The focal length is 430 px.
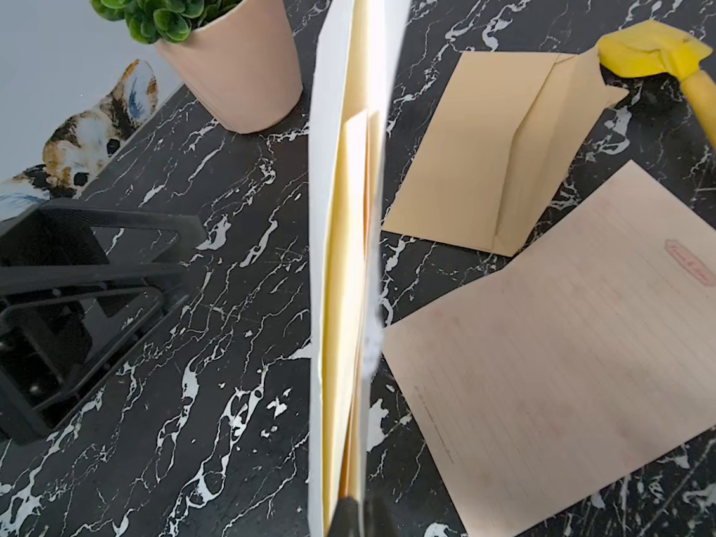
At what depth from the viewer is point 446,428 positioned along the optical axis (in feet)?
0.869

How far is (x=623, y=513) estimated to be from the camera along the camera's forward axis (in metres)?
0.220

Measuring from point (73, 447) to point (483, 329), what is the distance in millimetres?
331

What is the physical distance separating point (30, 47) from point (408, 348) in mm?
547

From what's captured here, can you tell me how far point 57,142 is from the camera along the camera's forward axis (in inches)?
21.73

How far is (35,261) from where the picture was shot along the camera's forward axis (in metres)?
0.190

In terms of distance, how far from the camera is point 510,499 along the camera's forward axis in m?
0.236

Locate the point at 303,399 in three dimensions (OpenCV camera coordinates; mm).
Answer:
(-39, 88, 305)

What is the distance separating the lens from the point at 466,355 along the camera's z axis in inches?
11.13

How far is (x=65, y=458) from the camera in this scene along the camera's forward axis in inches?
13.34

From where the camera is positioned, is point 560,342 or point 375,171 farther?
point 560,342

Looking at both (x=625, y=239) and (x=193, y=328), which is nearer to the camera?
(x=625, y=239)

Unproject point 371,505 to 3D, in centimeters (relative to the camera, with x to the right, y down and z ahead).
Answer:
(0.3, 4.5, 8.5)

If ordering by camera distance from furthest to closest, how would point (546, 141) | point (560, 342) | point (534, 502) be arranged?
point (546, 141), point (560, 342), point (534, 502)

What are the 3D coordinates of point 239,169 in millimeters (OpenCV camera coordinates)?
(-125, -97, 455)

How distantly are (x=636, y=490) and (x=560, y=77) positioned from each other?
321 mm

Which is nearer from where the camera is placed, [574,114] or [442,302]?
[442,302]

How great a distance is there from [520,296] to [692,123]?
0.191 metres

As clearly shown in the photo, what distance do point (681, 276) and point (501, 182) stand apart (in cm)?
14.0

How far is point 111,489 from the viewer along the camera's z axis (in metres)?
0.314

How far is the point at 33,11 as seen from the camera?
49.6cm

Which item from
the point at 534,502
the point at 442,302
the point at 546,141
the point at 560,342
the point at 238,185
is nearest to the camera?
the point at 534,502

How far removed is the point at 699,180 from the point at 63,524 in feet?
1.689
